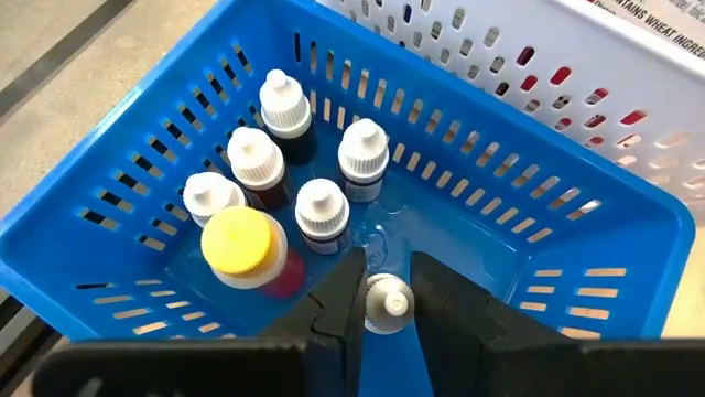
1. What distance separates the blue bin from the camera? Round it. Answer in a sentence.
It's about 13 centimetres away.
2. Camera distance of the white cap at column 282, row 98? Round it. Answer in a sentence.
The white cap at column 282, row 98 sits about 12 centimetres away.
